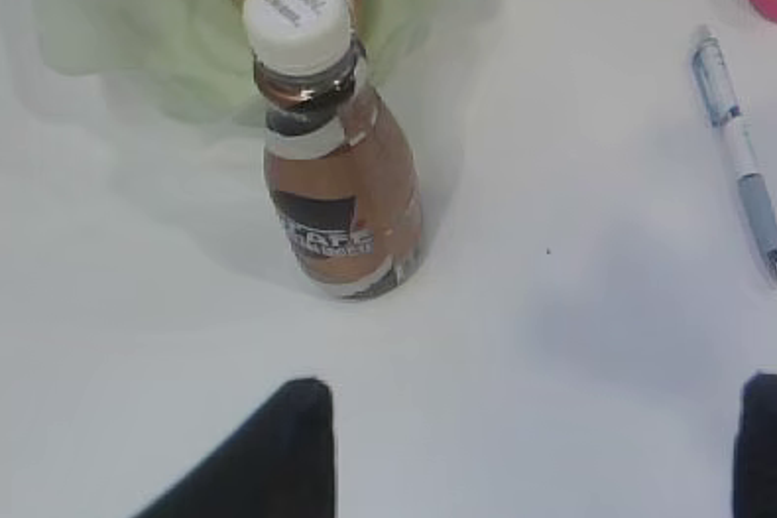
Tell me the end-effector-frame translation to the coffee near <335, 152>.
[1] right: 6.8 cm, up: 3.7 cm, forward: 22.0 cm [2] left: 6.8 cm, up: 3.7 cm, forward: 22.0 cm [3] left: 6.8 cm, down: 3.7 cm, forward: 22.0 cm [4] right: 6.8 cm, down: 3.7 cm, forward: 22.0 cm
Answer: [3]
